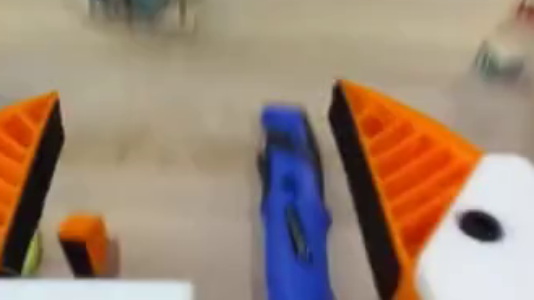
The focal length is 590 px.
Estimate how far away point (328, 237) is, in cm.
48.5
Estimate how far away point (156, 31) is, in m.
0.649
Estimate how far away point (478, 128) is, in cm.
55.9
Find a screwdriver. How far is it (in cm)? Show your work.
Pixel: (294, 213)
Edge pixels: (264, 236), (327, 232)
Span in the image = √((327 - 264)² + (236 - 232)²) = 63 px
Actual span ≈ 4.9 cm
Depth = focal length · actual span / span in the image = 590 · 4.9 / 63 = 45.9 cm
